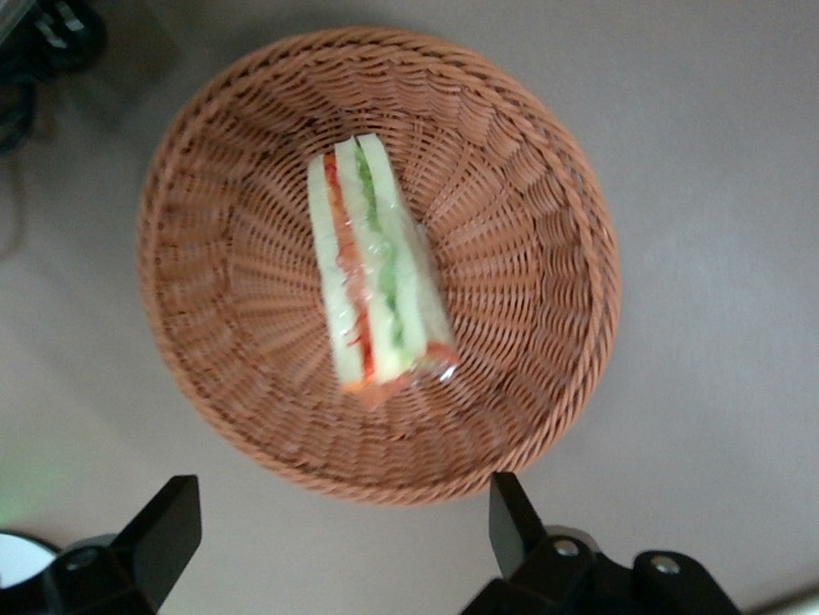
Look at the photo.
The approach depth from the fingertips to the round reddish-brown wicker basket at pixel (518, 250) is about 16 cm.
The alignment correction needed for the round reddish-brown wicker basket in the gripper's frame is 8 cm to the right and 7 cm up.
From the hand camera's perspective, the wrapped sandwich is offset from the gripper centerline by 6 cm up.
